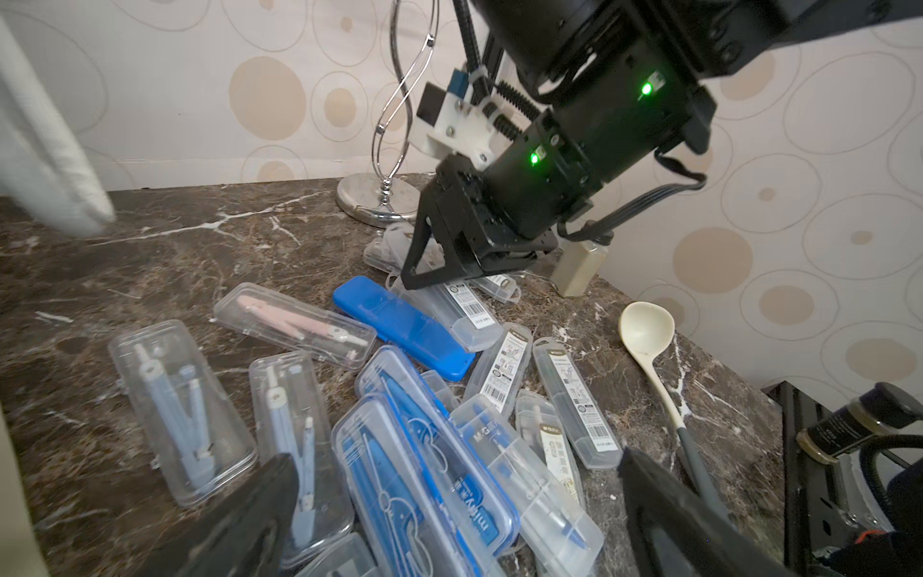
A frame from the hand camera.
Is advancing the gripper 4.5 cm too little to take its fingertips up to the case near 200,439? Yes
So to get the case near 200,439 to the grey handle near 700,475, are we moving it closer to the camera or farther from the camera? farther
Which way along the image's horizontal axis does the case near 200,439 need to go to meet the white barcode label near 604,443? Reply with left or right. right
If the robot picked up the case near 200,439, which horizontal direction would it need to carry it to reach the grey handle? right
